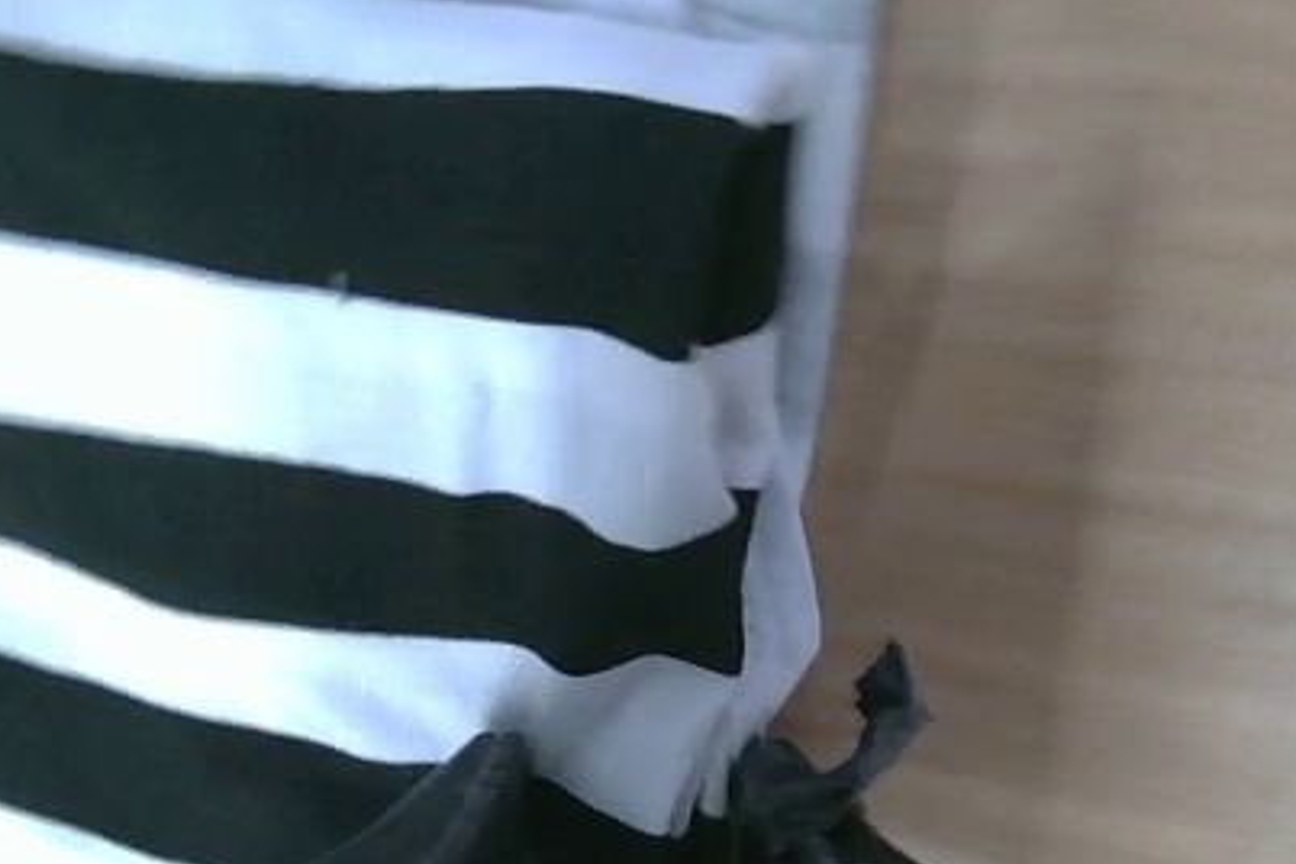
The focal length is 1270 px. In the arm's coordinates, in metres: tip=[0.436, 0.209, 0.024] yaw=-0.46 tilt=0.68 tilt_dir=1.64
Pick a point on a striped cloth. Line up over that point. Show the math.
Striped cloth: at (269, 359)
Where the gripper would land: (626, 769)
Error right in the image ≈ -0.037 m
Error up in the image ≈ 0.048 m
Image right, in the arm's axes = (cos(yaw), sin(yaw)) = (cos(-0.46), sin(-0.46)) = (0.896, -0.444)
Image up, in the arm's axes = (-sin(yaw), cos(yaw)) = (0.444, 0.896)
Move = error right × image right + error up × image up = -0.037 × (0.896, -0.444) + 0.048 × (0.444, 0.896) = (-0.012, 0.059) m
New position = tip + move = (0.436, 0.209) + (-0.012, 0.059) = (0.424, 0.268) m
Distance to move = √((-0.012)² + 0.059²) = 0.060 m
Lined up before the move (within 0.02 m)? 0.060 ≥ 0.02, so no
